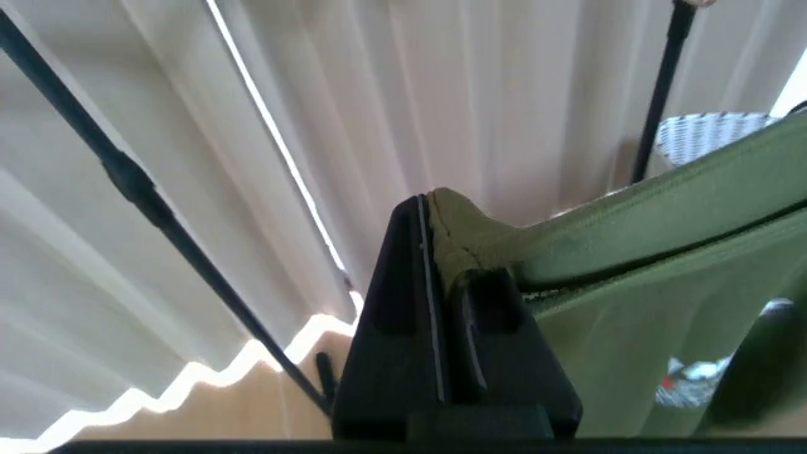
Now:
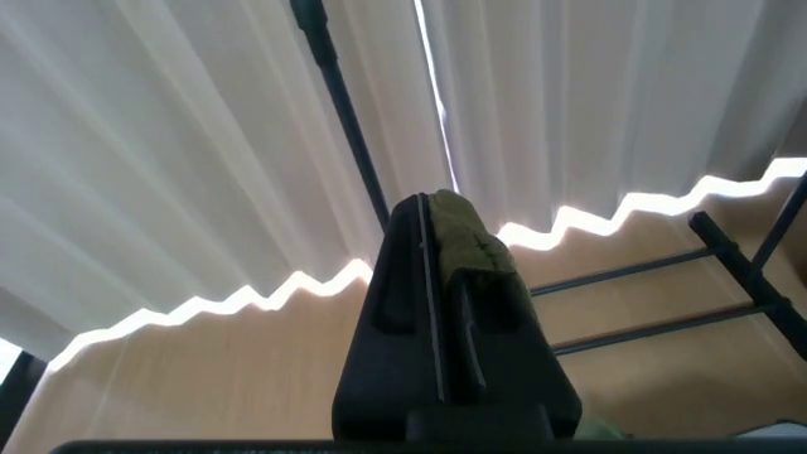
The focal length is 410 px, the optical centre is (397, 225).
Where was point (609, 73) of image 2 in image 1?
[460, 144]
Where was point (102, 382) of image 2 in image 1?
out of view
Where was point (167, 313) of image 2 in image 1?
[35, 437]
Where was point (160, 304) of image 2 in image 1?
[25, 429]
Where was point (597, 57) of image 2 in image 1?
[445, 132]
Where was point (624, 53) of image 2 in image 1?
[469, 127]
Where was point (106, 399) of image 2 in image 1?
out of view
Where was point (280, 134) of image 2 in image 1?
[142, 239]
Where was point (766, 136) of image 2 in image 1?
[598, 176]
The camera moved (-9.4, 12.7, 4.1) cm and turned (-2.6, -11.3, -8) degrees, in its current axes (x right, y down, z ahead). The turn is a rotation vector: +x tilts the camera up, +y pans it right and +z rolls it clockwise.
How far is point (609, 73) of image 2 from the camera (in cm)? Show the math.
In image 1: (460, 144)
Lens distortion: small
Without the rotation = (460, 144) rotated by (2.6, 11.3, 8) degrees = (560, 136)
Disparity in y = 136 - 73 = 63 px
Pixels from centre = 136 - 225 = -89 px
Depth = (focal length * move down - pixels from centre * move ahead) / disparity = (410 * 12.7 - (-89) * 4.1) / 63 = (5207 - (-364.9)) / 63 = 5571.9 / 63 = 88.4 cm
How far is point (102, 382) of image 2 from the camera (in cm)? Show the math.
In image 1: out of view, so can't triangulate
Estimated depth: about 122.9 cm
